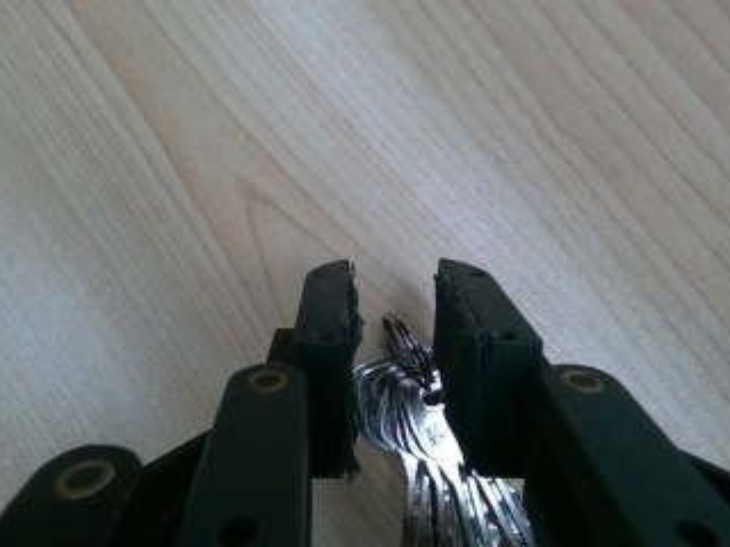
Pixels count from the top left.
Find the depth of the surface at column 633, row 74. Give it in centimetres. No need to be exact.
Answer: Approximately 13 centimetres.
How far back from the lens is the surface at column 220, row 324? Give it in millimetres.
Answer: 124 millimetres from the camera.
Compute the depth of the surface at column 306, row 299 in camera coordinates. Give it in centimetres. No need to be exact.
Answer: Looks like 9 centimetres.
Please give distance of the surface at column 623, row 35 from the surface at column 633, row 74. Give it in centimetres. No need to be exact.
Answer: About 1 centimetre, straight-line.
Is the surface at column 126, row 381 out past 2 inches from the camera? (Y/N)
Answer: Y
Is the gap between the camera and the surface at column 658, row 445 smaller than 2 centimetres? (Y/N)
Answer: N
